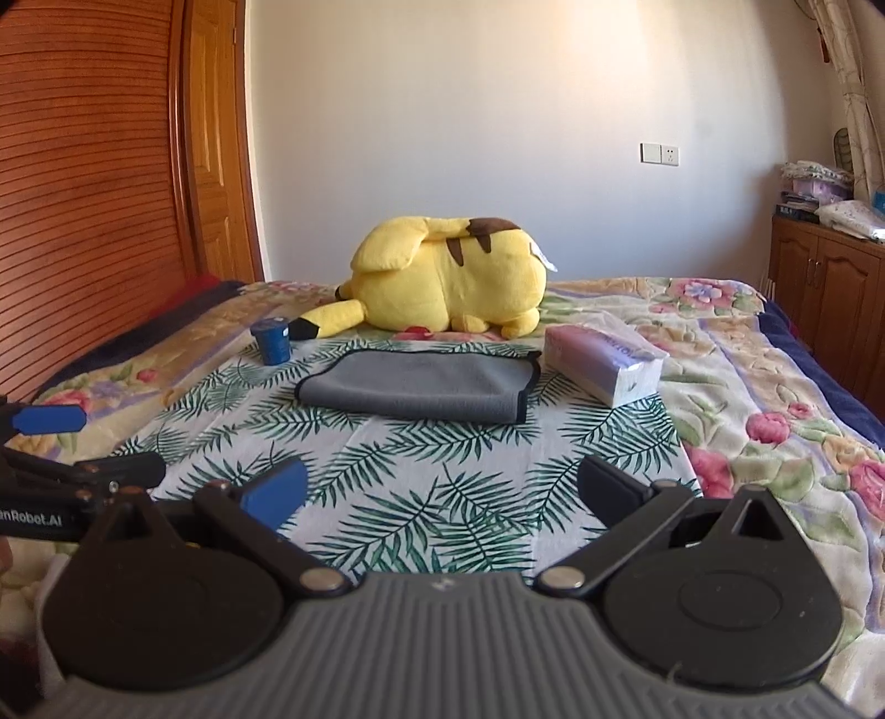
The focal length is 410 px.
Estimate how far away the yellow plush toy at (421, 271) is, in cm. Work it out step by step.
True size ≈ 20.9 cm
Opposite edges: (421, 217), (422, 326)
Size in pixels = √((422 − 421)² + (326 − 217)²) = 109 px
Depth = focal length × true size / size in pixels = 410 × 20.9 / 109 = 78.6 cm
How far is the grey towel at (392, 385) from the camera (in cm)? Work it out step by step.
True size ≈ 28.9 cm
Opposite edges: (299, 384), (531, 388)
Size in pixels = √((531 − 299)² + (388 − 384)²) = 232 px
Depth = focal length × true size / size in pixels = 410 × 28.9 / 232 = 51.1 cm
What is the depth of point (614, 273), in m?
1.603
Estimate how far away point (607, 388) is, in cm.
45.6
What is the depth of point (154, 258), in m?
0.795
